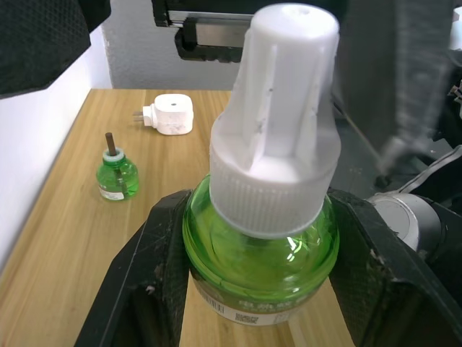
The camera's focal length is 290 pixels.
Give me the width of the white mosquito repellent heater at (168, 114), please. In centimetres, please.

5.6 centimetres

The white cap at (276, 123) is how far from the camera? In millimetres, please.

53 millimetres

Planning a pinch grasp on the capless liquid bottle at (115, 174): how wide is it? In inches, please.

1.4 inches

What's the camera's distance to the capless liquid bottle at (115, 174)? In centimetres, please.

28.0 centimetres

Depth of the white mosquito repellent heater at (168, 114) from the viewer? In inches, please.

14.9 inches

